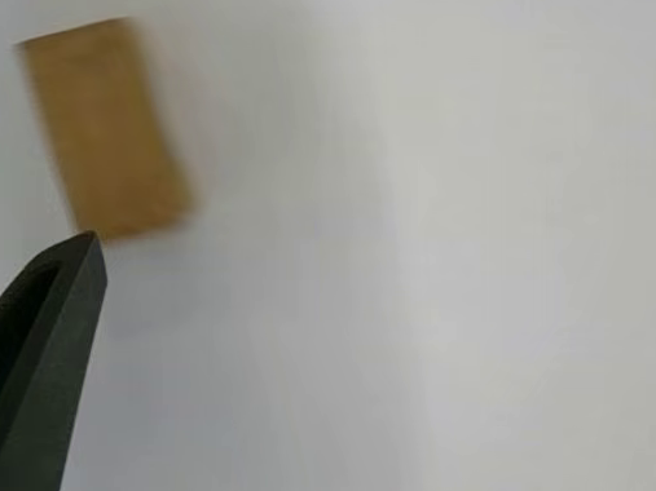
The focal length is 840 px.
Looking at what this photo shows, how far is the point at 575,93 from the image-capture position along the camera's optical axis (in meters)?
0.326

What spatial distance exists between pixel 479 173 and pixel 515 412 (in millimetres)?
97

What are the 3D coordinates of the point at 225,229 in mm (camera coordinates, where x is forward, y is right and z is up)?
(317, -39, 6)

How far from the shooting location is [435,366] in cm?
33.0

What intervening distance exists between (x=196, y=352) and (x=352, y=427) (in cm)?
6.9

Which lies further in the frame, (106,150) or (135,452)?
(135,452)

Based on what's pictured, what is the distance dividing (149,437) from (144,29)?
154 millimetres

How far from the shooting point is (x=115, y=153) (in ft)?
0.881

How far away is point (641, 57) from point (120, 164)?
0.201 m

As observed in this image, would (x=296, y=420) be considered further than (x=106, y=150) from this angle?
Yes

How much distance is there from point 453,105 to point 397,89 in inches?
0.87

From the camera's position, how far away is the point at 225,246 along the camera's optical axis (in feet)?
1.042

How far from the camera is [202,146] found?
313 mm

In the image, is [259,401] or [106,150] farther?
[259,401]

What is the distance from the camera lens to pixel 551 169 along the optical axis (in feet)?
1.076

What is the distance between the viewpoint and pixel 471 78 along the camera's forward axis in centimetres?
32.2

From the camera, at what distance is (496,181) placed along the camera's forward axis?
0.326 metres

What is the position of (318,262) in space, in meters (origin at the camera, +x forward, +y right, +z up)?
(0.322, -0.004, -0.007)

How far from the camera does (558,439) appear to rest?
0.338 meters

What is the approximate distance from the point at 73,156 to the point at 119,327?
76 millimetres

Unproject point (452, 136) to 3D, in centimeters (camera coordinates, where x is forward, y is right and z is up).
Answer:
(32.3, 4.7, 4.1)
